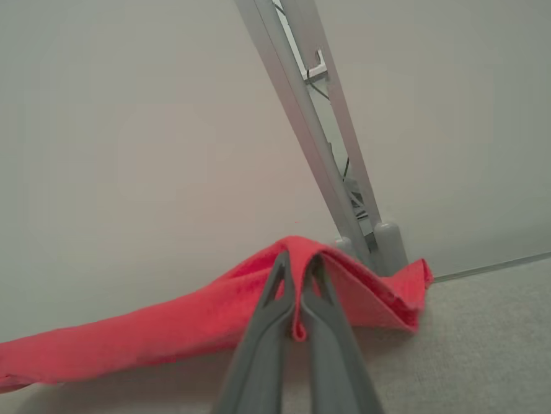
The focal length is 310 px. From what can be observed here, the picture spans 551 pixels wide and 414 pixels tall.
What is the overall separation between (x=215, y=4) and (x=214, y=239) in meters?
0.315

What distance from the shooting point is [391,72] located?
1.132ft

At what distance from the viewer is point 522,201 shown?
391 mm

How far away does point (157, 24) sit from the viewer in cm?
35.1

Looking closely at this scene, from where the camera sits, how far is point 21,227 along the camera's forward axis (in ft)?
1.816

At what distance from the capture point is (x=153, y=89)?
39.0cm

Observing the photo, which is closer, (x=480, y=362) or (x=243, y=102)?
(x=480, y=362)

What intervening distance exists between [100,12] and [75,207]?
0.964 feet

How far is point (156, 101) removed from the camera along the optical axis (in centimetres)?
39.7

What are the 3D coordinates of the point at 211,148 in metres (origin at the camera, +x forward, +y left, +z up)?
(0.421, 0.085, 0.077)

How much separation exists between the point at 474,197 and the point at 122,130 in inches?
19.02

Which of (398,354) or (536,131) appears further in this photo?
(536,131)

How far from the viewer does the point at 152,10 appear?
34.4 centimetres

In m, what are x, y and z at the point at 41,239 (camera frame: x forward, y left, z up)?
(0.562, 0.417, -0.058)

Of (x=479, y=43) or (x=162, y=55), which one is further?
(x=162, y=55)

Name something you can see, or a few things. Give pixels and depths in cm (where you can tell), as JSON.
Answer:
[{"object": "garment", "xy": [134, 341]}, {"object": "post", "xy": [300, 121], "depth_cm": 38.4}, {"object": "wall", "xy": [54, 109], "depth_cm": 42.2}]

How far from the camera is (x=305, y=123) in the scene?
15.13 inches

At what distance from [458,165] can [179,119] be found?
363 millimetres
